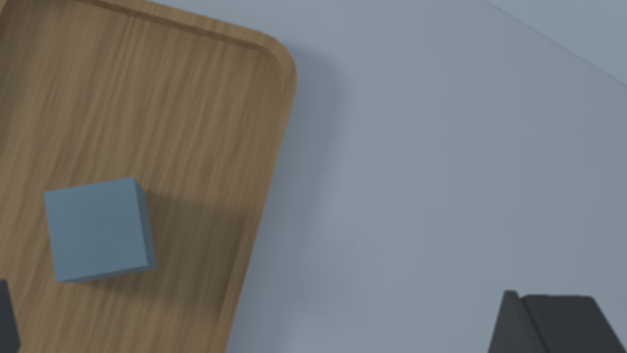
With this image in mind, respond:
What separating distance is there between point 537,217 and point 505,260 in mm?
27

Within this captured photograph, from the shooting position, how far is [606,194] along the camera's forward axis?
34.4 centimetres

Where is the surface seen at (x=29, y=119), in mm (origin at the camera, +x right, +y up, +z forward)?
(-134, 27, 311)

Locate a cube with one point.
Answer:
(99, 230)

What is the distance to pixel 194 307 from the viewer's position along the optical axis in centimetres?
30.6

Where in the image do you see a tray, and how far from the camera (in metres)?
[93,119], 0.315 metres

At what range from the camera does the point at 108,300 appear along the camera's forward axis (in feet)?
0.991

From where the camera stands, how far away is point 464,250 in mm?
330

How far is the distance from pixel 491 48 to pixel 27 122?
23.1 centimetres

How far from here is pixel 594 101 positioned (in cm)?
35.2

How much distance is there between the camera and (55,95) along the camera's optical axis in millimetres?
315

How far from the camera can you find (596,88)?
13.89 inches

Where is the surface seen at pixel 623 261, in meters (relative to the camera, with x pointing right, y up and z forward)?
(0.150, -0.041, 0.339)

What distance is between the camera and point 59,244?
268 millimetres
